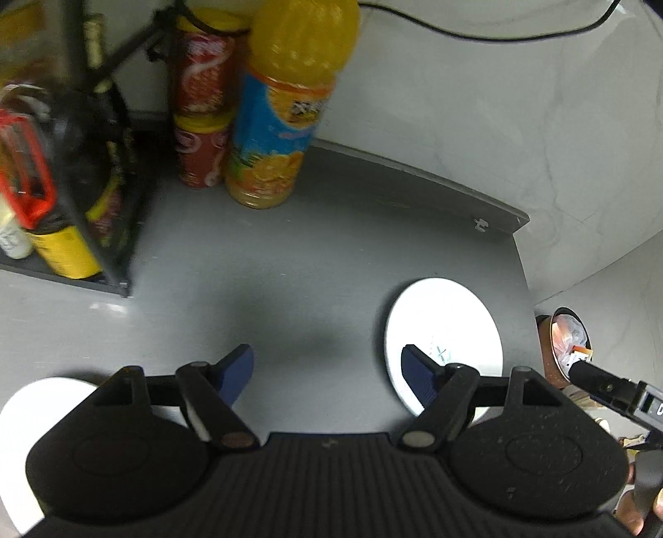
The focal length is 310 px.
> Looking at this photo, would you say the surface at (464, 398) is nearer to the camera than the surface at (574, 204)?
yep
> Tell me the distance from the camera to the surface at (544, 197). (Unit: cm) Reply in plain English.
The camera is 43.8cm from the surface at (544, 197).
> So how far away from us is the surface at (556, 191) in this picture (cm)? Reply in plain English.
About 42.0cm from the camera.
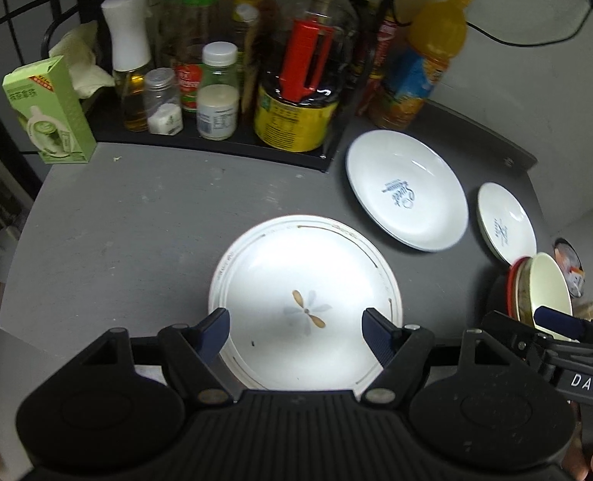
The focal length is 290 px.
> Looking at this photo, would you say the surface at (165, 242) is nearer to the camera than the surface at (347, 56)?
nope
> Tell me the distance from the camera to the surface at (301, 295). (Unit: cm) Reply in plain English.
The camera is 30.2cm from the surface at (301, 295).
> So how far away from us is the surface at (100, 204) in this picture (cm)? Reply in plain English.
About 29.8cm from the camera.
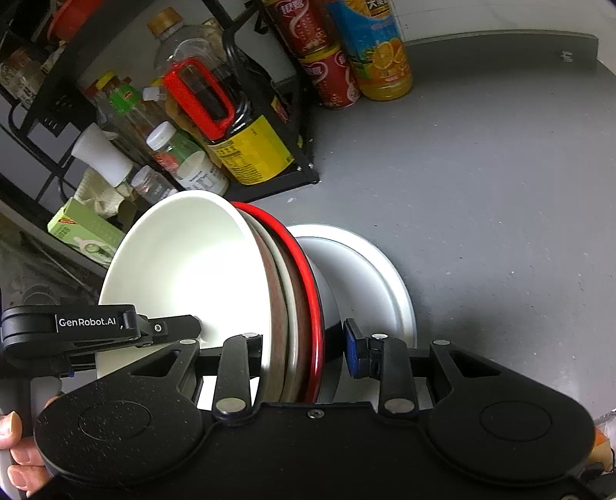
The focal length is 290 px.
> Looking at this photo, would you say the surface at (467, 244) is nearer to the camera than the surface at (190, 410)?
nope
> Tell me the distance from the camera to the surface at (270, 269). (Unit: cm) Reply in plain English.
The camera is 10.6cm from the surface at (270, 269).
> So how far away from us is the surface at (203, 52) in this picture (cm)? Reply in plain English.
About 21.1cm from the camera.
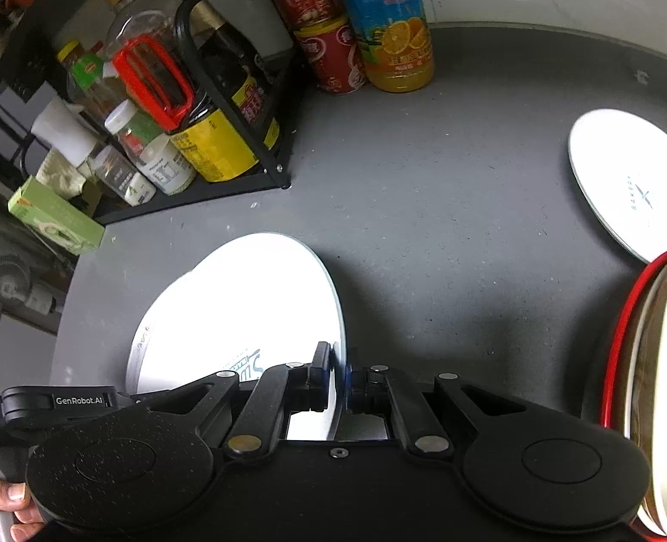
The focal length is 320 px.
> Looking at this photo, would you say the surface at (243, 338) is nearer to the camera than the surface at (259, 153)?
yep
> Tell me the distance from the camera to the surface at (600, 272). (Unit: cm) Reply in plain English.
The camera is 17.5cm from the surface at (600, 272).
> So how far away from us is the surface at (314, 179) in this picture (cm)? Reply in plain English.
About 29.6cm from the camera.
